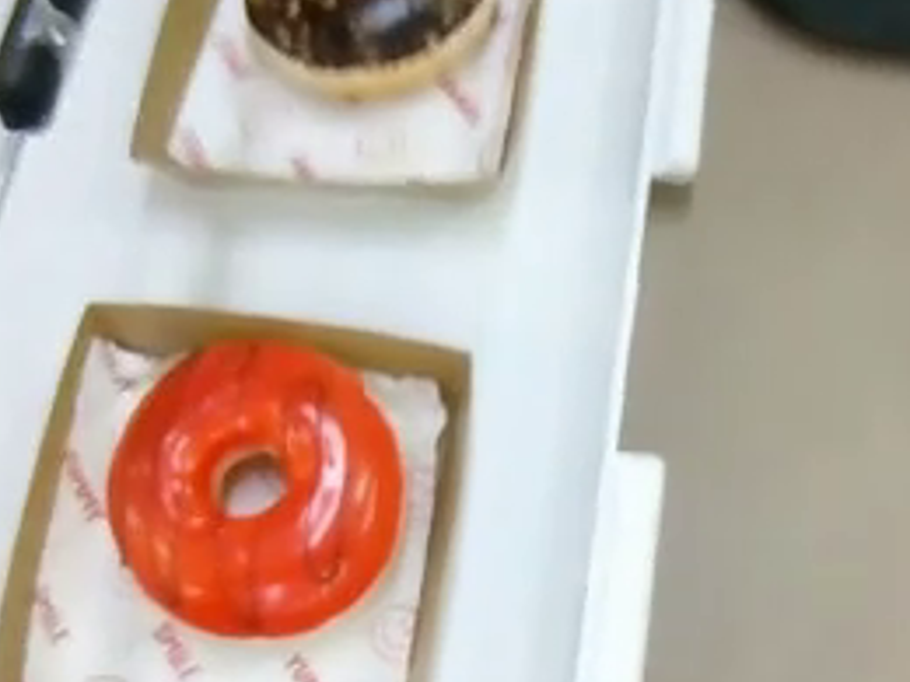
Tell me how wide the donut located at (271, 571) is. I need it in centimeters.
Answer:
About 9 centimeters across.
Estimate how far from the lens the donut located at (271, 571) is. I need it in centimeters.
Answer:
Around 37 centimeters.
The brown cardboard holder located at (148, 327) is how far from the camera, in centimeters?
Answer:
Approximately 40 centimeters.
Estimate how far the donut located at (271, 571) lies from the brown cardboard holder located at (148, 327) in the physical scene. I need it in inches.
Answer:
Roughly 4 inches.
